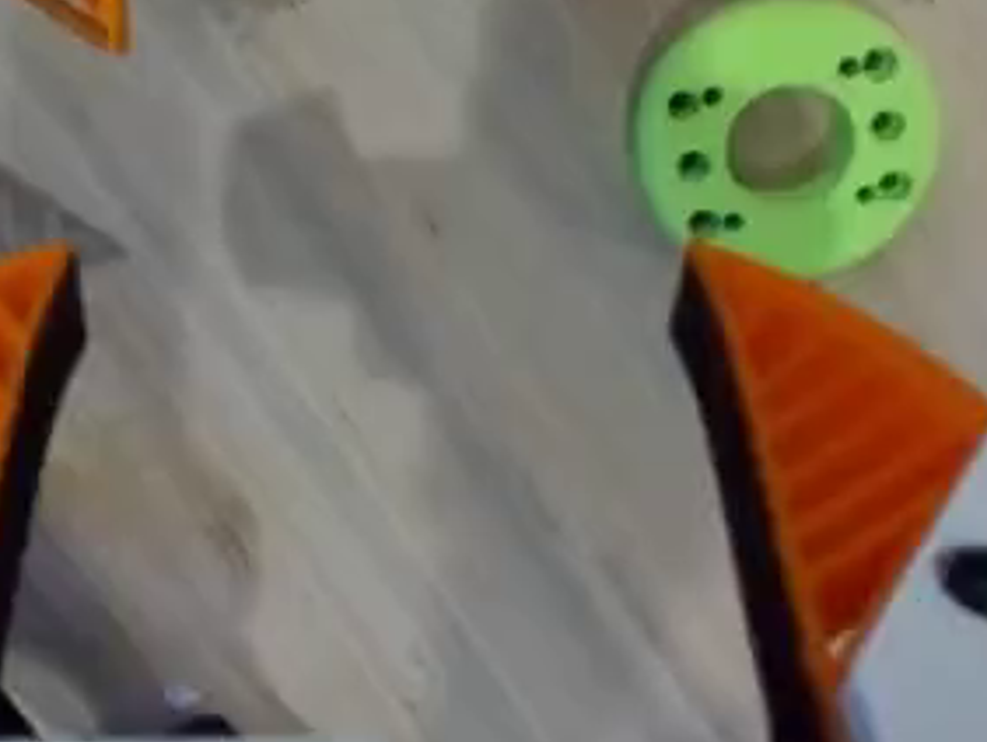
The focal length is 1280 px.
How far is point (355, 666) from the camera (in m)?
0.472
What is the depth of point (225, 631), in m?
0.473
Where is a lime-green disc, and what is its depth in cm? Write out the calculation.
Location: (789, 138)
Edge pixels: (643, 85), (932, 170)
Size in the image = sqrt((932 - 643)^2 + (170 - 85)^2) = 301 px
True size: about 9.0 cm
Depth = focal length * true size / size in the image = 1280 * 9.0 / 301 = 38.3 cm
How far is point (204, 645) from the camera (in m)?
0.475
